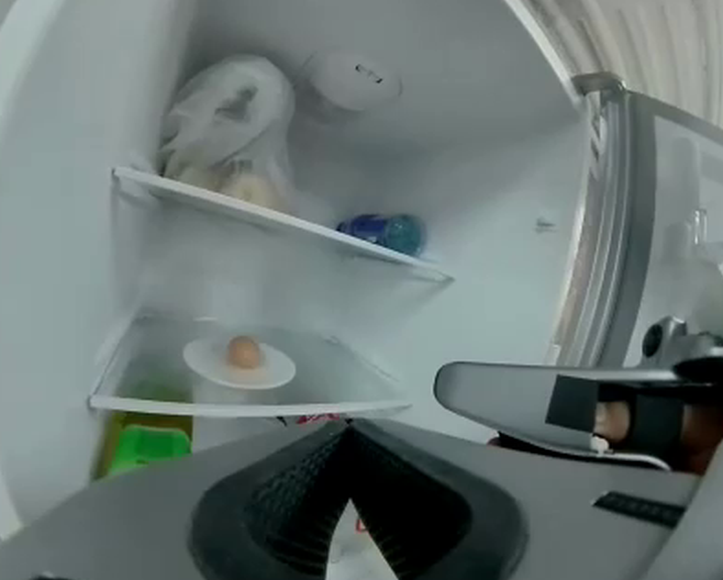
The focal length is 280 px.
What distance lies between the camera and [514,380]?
0.10m

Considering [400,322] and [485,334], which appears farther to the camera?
[400,322]

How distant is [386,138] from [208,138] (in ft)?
0.97

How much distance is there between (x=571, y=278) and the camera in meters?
0.27

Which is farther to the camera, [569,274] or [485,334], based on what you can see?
[485,334]

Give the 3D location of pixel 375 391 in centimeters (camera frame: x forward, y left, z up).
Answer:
(39.7, -2.1, -15.1)

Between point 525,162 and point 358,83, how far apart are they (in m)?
0.24

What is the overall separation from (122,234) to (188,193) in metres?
0.12

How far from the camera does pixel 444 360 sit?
1.266ft

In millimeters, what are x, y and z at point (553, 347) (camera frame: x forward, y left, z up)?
(274, -215, -65)

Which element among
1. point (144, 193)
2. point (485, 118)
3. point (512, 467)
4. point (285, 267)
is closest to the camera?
point (512, 467)

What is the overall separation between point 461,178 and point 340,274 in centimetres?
32.5

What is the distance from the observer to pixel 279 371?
1.209 ft

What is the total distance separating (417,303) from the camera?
1.455 feet

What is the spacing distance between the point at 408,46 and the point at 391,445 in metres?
0.34

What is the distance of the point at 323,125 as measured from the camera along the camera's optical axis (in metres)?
0.43

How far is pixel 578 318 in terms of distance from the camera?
0.26 m

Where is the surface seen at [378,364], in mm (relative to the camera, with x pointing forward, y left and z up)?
(493, -32, -135)

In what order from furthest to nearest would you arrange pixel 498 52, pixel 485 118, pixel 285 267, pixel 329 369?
1. pixel 285 267
2. pixel 329 369
3. pixel 485 118
4. pixel 498 52

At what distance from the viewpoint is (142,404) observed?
20.1 cm

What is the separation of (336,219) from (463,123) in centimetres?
29.8

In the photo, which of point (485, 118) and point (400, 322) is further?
point (400, 322)

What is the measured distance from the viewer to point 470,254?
0.38 m
